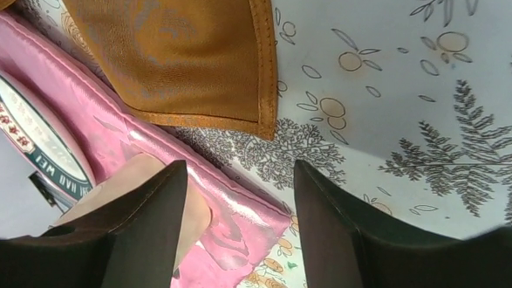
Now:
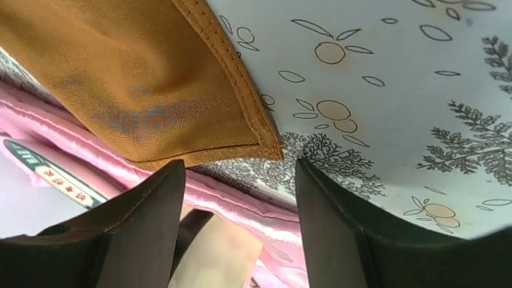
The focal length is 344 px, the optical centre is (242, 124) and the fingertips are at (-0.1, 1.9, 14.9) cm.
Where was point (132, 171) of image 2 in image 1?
[121, 119]
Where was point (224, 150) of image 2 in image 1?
[224, 120]
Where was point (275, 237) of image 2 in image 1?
[236, 210]
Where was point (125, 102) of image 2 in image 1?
[149, 53]
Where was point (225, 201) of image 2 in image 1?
[201, 168]
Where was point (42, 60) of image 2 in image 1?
out of view
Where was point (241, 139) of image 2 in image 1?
[243, 114]
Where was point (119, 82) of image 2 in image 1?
[152, 34]
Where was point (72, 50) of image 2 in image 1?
out of view
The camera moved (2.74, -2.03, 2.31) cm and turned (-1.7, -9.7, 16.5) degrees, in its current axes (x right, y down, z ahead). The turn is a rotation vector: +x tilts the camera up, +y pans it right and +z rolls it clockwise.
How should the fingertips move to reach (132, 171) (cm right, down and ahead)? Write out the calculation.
Same point in image 1: (121, 119)
Lens distortion: small
Without the rotation = (121, 119) rotated by (1.7, 9.7, -16.5) degrees = (185, 134)
Disparity in x = 185 − 132 = 53 px
Pixels from centre = 185 − 242 = -57 px
Depth = (focal length × move right − pixels from centre × move ahead) / disparity = (344 × 2.74 − (-57) × 2.31) / 53 = (942.56 − (-131.67)) / 53 = 1074.23 / 53 = 20.3 cm
Right of the camera = (x − centre x) × depth / focal length = (132 − 242) × 20.3 / 344 = -6.5 cm
Down from the camera = (y − centre y) × depth / focal length = (171 − 124) × 20.3 / 344 = 2.8 cm
Offset = (right, down, depth) − fingertips = (-6.5, 2.8, 20.3) − (-0.1, 1.9, 14.9) = (-6.4, 0.9, 5.4) cm
Is that point where the fingertips would close? no
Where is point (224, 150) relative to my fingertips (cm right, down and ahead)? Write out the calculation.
Same point in image 1: (224, 120)
Lens distortion: small
Without the rotation = (224, 120) rotated by (1.7, 9.7, -16.5) degrees = (280, 107)
Disparity in x = 280 − 224 = 56 px
Pixels from centre = 280 − 242 = 38 px
Depth = (focal length × move right − pixels from centre × move ahead) / disparity = (344 × 2.74 − 38 × 2.31) / 56 = (942.56 − 87.78) / 56 = 854.78 / 56 = 15.3 cm
Right of the camera = (x − centre x) × depth / focal length = (224 − 242) × 15.3 / 344 = -0.8 cm
Down from the camera = (y − centre y) × depth / focal length = (150 − 124) × 15.3 / 344 = 1.2 cm
Offset = (right, down, depth) − fingertips = (-0.8, 1.2, 15.3) − (-0.1, 1.9, 14.9) = (-0.7, -0.7, 0.4) cm
Is that point where the fingertips would close? maybe
